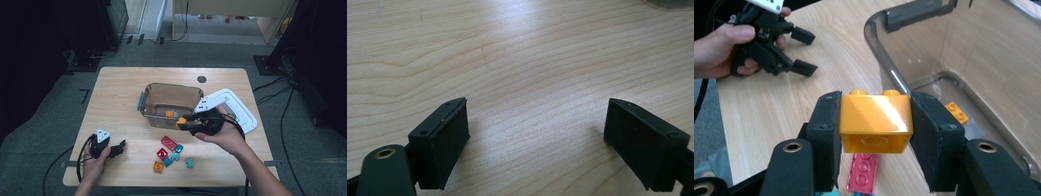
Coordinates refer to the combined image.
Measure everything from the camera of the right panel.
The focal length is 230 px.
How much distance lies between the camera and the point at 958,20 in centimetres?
30.0

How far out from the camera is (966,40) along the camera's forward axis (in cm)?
31.6

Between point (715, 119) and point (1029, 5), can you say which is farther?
point (715, 119)

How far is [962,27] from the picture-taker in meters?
0.306

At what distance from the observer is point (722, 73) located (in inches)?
14.74

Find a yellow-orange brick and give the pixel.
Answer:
(877, 121)

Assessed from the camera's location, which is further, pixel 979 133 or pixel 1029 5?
pixel 1029 5

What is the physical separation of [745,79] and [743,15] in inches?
4.88

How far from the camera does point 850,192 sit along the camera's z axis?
0.892 ft

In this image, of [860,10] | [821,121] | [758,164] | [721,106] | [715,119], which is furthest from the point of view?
[715,119]

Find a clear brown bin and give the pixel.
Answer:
(996,70)

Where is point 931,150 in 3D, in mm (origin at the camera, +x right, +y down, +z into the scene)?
(21, 18, 78)

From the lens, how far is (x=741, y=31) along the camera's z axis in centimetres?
29.4

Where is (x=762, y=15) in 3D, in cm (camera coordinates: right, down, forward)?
(-14.3, -11.3, 30.3)

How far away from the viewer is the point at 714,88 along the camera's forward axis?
1.236 m

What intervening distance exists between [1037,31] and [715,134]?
1.254m

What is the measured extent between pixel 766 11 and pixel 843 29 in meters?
0.170

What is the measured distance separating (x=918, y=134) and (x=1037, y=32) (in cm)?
22.2

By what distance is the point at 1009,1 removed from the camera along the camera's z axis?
0.254 m
